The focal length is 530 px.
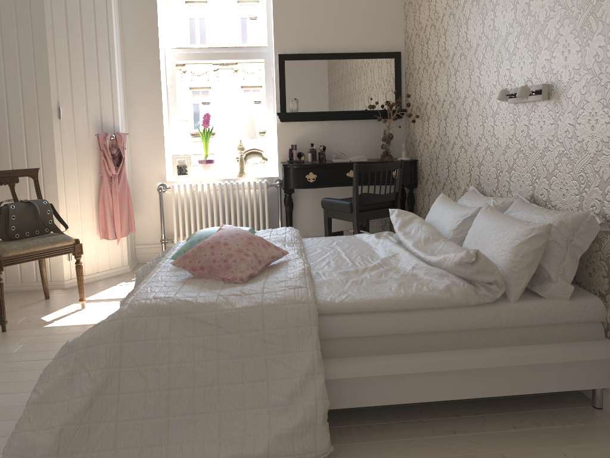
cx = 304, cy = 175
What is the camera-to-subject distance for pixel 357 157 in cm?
432

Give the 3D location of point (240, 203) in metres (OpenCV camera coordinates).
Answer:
(-0.56, 0.23, 4.53)

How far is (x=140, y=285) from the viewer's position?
211 centimetres

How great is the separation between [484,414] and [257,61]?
349cm

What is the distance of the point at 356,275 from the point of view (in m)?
2.19

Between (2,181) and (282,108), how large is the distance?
2.16m

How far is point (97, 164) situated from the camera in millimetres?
3986

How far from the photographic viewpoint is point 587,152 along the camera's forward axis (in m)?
2.07

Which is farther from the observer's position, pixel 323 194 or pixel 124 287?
pixel 323 194

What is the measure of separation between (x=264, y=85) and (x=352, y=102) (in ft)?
2.66

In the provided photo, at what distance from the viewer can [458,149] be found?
11.1 feet

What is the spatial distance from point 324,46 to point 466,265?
115 inches

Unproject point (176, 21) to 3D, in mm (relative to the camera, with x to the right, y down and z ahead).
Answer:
(-1132, -1364, 4634)

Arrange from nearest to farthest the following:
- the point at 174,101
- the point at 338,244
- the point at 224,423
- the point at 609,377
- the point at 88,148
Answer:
the point at 224,423, the point at 609,377, the point at 338,244, the point at 88,148, the point at 174,101

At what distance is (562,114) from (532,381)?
109cm

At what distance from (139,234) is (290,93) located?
176 centimetres

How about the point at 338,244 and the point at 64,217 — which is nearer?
the point at 338,244

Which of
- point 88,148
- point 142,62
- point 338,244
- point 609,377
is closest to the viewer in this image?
point 609,377

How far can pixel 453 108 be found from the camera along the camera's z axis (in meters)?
3.46

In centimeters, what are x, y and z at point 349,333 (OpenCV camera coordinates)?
(16, 57, 191)

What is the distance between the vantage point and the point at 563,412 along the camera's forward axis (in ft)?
6.55

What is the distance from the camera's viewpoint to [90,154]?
394cm

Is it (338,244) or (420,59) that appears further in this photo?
(420,59)
